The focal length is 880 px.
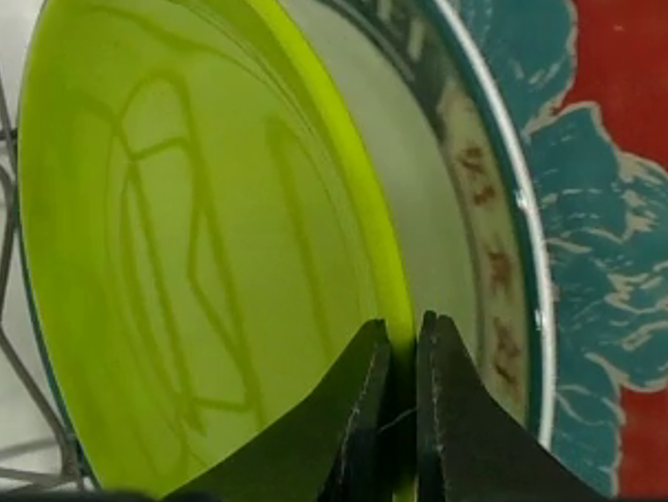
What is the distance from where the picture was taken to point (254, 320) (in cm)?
19.2

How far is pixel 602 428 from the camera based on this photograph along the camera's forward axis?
0.925 feet

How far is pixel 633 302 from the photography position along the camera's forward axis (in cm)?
26.9

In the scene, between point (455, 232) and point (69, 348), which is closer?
point (455, 232)

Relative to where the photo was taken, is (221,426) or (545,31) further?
(545,31)

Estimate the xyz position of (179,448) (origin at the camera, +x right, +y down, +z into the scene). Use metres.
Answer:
(-0.036, 0.047, 0.216)

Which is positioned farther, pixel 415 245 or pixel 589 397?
pixel 589 397

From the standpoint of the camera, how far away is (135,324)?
22.4 centimetres

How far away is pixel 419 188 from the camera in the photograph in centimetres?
17.2

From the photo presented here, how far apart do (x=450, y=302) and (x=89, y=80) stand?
0.101 m

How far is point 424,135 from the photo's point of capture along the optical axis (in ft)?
0.556

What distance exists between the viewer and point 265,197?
0.596 ft

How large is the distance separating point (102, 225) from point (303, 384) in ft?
0.238

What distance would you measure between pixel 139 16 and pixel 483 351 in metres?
0.100

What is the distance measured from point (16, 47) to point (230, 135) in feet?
0.503

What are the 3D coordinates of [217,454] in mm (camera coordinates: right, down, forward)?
(-26, 47, 208)

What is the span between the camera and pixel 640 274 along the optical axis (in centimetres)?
26.6

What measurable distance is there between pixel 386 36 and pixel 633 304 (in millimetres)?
144

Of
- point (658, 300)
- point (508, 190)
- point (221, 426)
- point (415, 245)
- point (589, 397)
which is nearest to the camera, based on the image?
point (508, 190)

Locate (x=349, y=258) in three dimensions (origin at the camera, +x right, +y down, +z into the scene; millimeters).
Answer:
(3, 1, 163)

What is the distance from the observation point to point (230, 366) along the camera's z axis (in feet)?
0.660

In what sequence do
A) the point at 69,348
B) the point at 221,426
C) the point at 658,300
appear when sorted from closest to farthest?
the point at 221,426, the point at 69,348, the point at 658,300

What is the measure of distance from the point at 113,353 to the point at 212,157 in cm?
6.7
